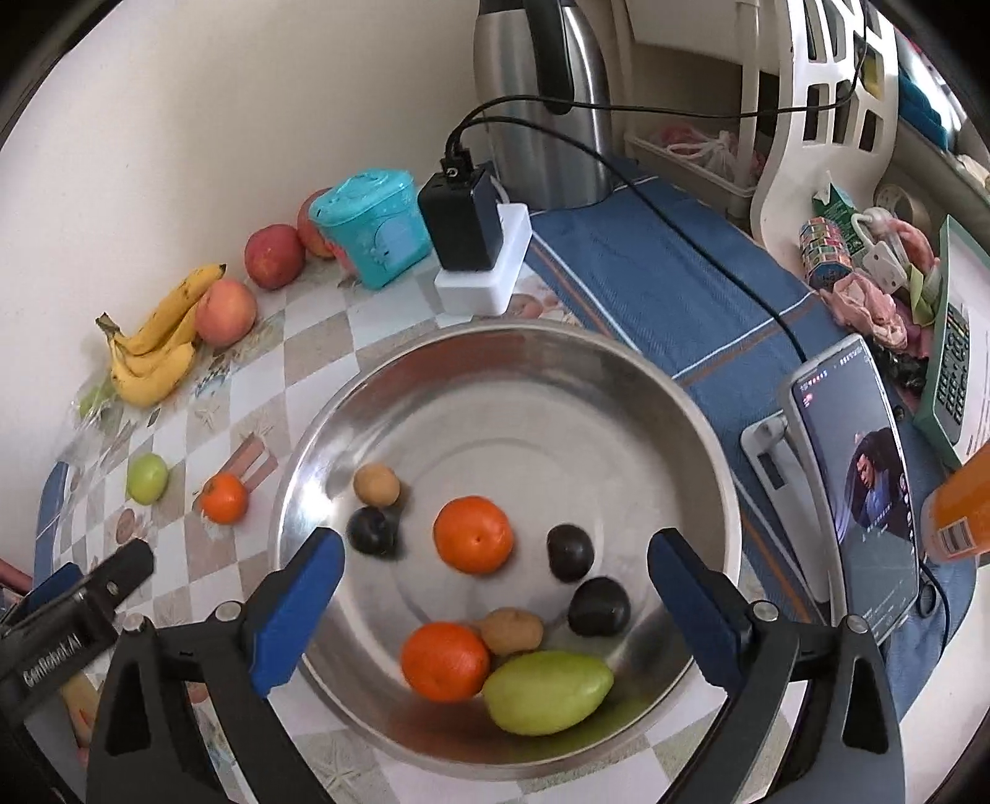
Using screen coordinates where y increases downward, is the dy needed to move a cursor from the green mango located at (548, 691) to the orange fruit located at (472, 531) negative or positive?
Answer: negative
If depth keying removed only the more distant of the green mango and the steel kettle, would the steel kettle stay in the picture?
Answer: no
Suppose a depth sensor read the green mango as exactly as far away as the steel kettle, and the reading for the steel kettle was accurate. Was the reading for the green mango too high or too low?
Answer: too high
